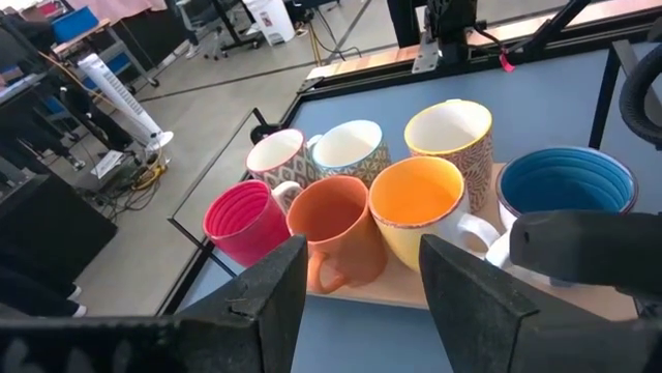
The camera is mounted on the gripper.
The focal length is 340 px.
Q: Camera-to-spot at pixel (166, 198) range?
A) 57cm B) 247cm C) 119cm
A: B)
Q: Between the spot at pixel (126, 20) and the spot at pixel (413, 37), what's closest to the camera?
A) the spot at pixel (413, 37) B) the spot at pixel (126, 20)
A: A)
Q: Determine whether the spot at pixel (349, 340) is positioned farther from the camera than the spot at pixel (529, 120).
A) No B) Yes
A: A)
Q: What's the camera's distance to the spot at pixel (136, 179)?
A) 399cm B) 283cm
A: B)
